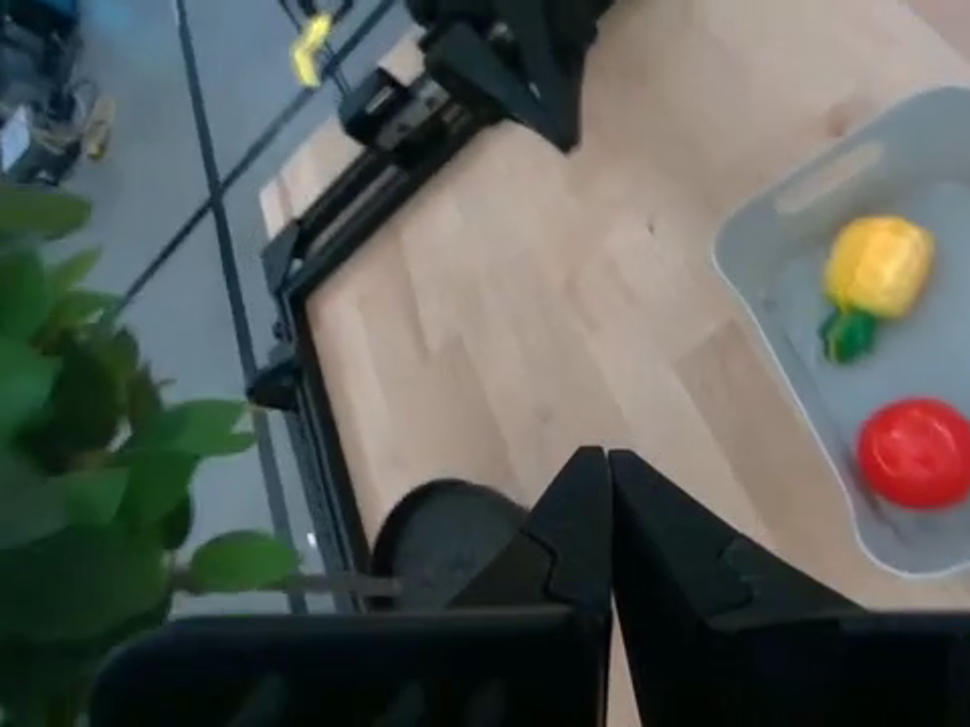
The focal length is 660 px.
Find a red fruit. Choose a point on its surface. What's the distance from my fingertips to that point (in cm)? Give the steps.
Where the fingertips would meet: pixel (613, 484), depth ≈ 11.0 cm
Red fruit: pixel (918, 441), depth ≈ 29.7 cm
Ahead = object depth - fingertip depth = 29.7 - 11.0 = 18.7 cm
Right of the fingertips ≈ 15.7 cm
Down from the fingertips ≈ 1.3 cm
Straight-line distance = sqrt(ahead^2 + right^2 + down^2) = sqrt(18.7^2 + 15.7^2 + 1.3^2) = 24.5 cm
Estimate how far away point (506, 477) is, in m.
0.478
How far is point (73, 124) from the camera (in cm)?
328.9
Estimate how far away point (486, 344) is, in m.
0.513
